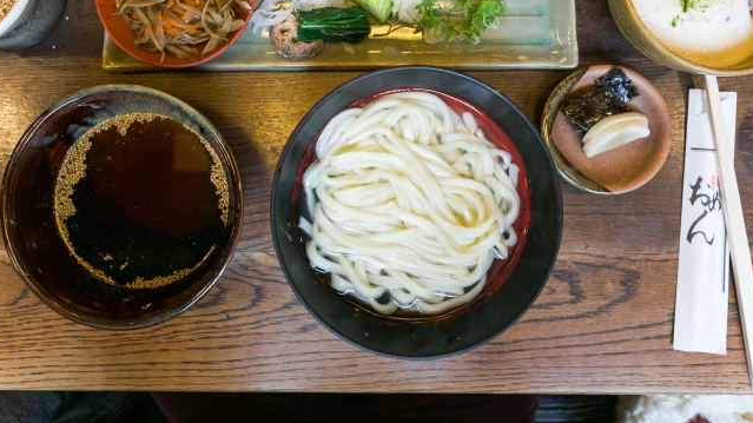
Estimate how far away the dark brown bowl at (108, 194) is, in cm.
43.2
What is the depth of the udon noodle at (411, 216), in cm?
43.8
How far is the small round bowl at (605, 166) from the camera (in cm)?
45.7
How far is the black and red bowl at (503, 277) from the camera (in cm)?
42.0
